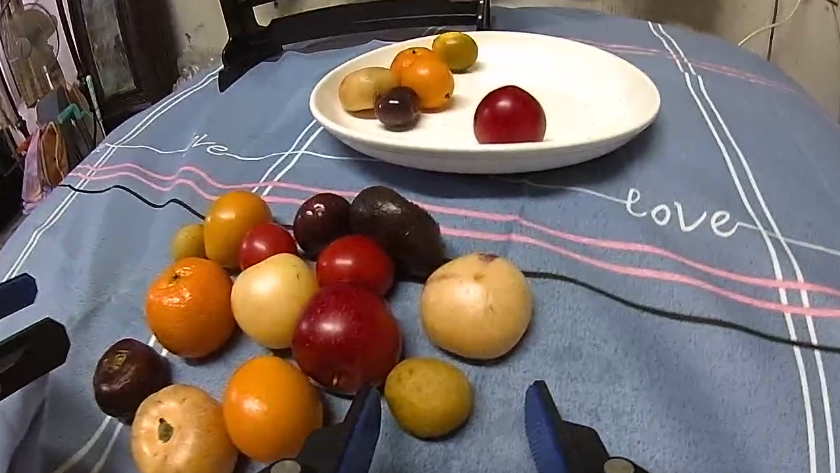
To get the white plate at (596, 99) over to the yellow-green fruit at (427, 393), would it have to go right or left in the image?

Left.

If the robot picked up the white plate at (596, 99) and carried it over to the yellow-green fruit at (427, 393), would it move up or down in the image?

Down.

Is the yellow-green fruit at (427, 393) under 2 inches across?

Yes.

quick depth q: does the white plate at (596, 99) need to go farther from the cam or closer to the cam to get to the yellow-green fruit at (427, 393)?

Closer.

